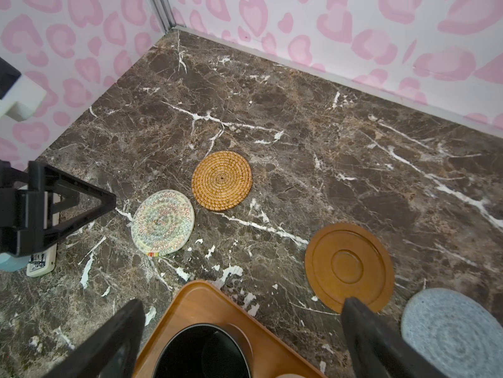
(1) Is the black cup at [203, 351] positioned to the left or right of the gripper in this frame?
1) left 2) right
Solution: 1
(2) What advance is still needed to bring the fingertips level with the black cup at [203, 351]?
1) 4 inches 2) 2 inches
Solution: 1
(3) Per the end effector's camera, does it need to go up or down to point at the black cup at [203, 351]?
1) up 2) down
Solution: 2
